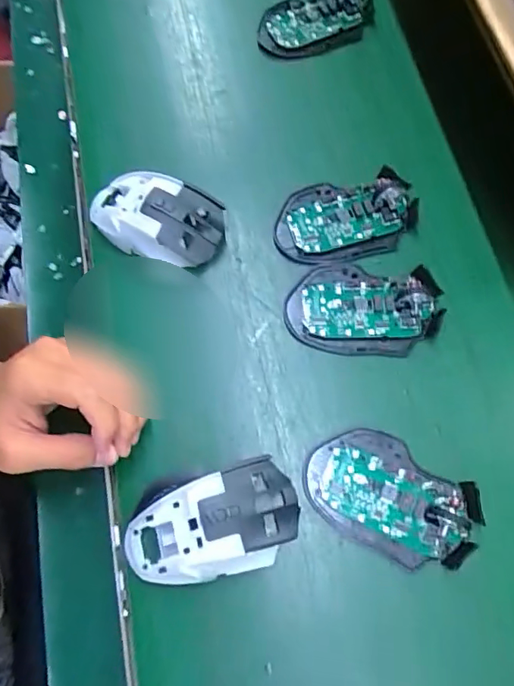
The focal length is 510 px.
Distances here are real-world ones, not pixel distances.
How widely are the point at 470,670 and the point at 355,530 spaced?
0.402ft

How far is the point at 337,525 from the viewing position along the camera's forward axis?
0.345 metres

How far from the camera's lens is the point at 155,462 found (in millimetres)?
365

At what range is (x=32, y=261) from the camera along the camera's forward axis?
42.5 centimetres

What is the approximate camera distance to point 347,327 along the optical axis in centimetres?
38.4

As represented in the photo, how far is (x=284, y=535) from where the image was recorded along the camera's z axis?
32.9 cm

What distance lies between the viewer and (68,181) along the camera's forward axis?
44.3cm

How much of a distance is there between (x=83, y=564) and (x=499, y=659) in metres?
0.292

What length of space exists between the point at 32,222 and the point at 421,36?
0.603 meters

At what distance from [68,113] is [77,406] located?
1.007 feet

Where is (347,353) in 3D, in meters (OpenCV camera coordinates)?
(0.068, 0.008, 0.384)

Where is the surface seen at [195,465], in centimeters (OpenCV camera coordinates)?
(-4.3, 8.6, 35.9)

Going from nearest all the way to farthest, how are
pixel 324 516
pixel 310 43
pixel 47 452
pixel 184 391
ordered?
1. pixel 47 452
2. pixel 324 516
3. pixel 184 391
4. pixel 310 43

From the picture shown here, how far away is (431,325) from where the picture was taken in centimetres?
38.9

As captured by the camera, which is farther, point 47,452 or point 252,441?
point 252,441

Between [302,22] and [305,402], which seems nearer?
[305,402]

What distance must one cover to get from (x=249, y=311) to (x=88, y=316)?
132 millimetres

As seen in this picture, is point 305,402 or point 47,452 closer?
point 47,452

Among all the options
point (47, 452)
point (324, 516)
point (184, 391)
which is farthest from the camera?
point (184, 391)

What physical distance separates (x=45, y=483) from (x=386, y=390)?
255mm

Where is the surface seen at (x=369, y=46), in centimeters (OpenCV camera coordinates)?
(10.4, -27.3, 47.1)

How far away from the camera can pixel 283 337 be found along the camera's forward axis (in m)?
0.390

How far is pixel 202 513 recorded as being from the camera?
1.045 feet
